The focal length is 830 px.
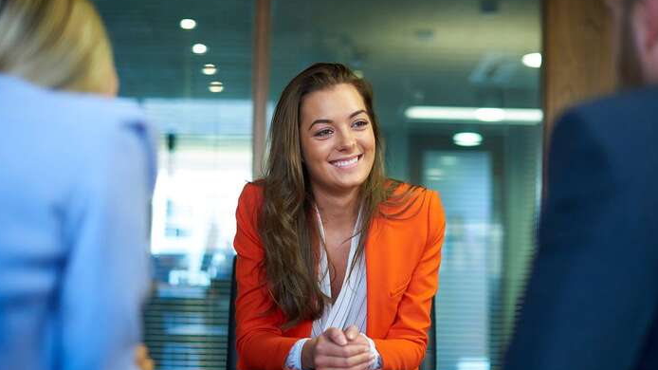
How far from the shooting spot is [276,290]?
2.35 meters

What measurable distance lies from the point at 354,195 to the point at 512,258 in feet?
7.82

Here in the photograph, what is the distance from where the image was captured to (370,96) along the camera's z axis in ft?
9.03

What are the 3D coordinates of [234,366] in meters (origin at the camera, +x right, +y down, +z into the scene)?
(-0.28, 0.53, 2.44)

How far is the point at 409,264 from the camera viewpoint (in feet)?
8.13

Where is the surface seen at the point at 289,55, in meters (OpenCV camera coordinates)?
(-0.22, -0.73, 4.66)

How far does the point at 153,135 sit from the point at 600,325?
1.78 feet

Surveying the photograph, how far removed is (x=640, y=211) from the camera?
2.26 ft

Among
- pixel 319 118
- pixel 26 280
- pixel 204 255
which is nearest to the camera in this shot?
pixel 26 280

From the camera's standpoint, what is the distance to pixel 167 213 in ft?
15.3

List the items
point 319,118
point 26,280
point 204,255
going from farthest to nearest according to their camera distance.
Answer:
1. point 204,255
2. point 319,118
3. point 26,280

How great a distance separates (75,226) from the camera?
2.90 ft

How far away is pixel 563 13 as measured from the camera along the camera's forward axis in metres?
4.77

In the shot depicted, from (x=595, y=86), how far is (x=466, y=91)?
728 mm

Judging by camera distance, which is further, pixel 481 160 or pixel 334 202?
pixel 481 160

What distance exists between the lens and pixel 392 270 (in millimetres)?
2445

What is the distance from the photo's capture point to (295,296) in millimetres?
2344

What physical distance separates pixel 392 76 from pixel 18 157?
401 cm

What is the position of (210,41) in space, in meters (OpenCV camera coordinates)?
(-0.66, -0.81, 4.67)

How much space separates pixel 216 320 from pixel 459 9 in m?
2.26

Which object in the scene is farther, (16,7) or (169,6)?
(169,6)

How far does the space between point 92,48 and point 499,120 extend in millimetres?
4042
